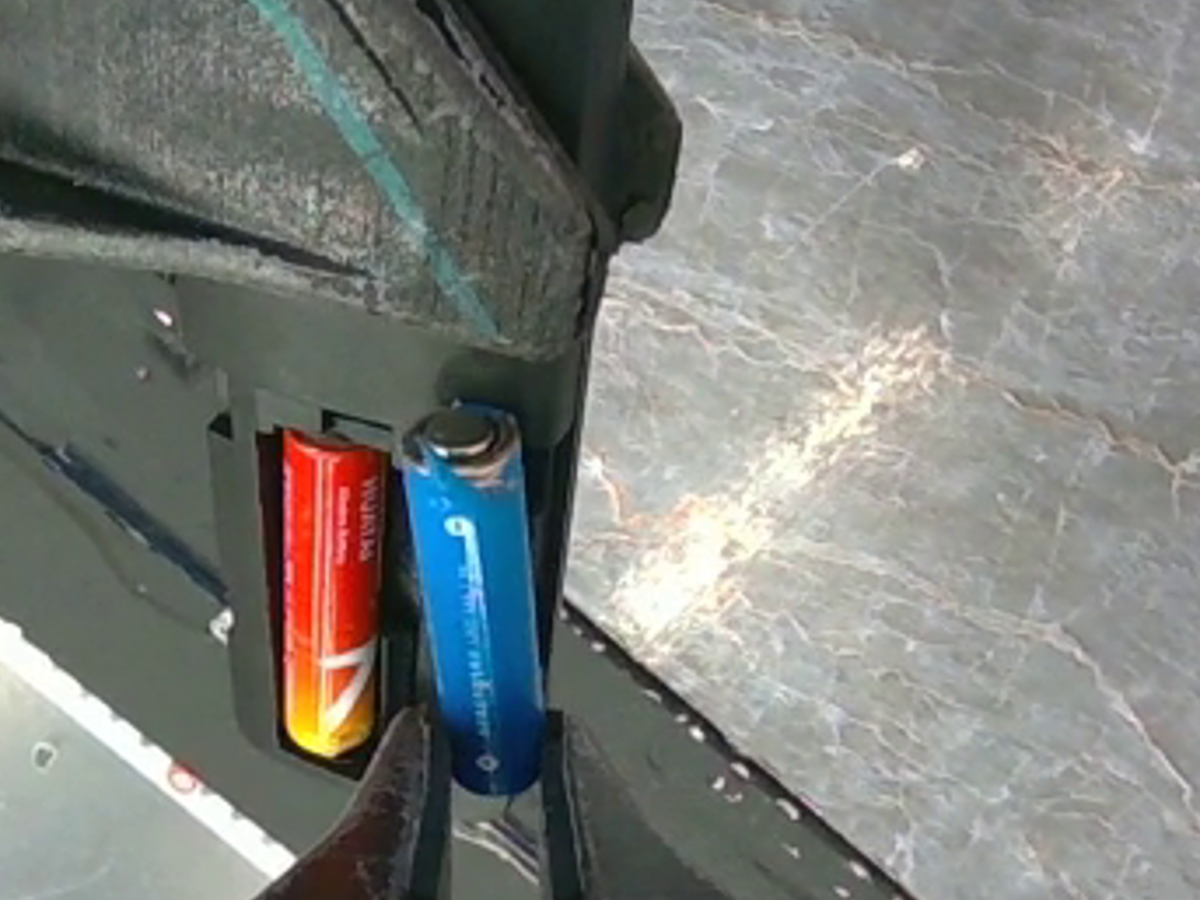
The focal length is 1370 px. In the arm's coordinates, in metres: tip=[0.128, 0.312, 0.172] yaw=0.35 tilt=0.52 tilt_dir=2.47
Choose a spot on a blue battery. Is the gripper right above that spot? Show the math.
Blue battery: pixel (463, 450)
Where the gripper would land: (713, 336)
Offset right in the image ≈ 0.004 m
Offset up in the image ≈ 0.040 m, after correcting for the viewing angle (in raw pixels, the point is below the landing spot)
Image right, in the arm's axes = (cos(yaw), sin(yaw)) = (cos(0.35), sin(0.35)) = (0.939, 0.343)
Image up, in the arm's axes = (-sin(yaw), cos(yaw)) = (-0.343, 0.939)
Move = offset right × image right + offset up × image up = 0.004 × (0.939, 0.343) + 0.040 × (-0.343, 0.939) = (-0.010, 0.039) m
New position = tip + move = (0.128, 0.312) + (-0.010, 0.039) = (0.118, 0.351) m
Length of the move = √((-0.010)² + 0.039²) = 0.040 m
Lined up (within 0.02 m)? 0.040 ≥ 0.02, so no
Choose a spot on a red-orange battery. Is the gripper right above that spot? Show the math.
Red-orange battery: pixel (330, 478)
Where the gripper would land: (713, 336)
Offset right in the image ≈ -0.014 m
Offset up in the image ≈ 0.031 m, after correcting for the viewing angle (in raw pixels, the point is below the landing spot)
Image right, in the arm's axes = (cos(yaw), sin(yaw)) = (cos(0.35), sin(0.35)) = (0.939, 0.343)
Image up, in the arm's axes = (-sin(yaw), cos(yaw)) = (-0.343, 0.939)
Move = offset right × image right + offset up × image up = -0.014 × (0.939, 0.343) + 0.031 × (-0.343, 0.939) = (-0.024, 0.024) m
New position = tip + move = (0.128, 0.312) + (-0.024, 0.024) = (0.104, 0.336) m
Length of the move = √((-0.024)² + 0.024²) = 0.034 m
Lined up (within 0.02 m)? 0.034 ≥ 0.02, so no
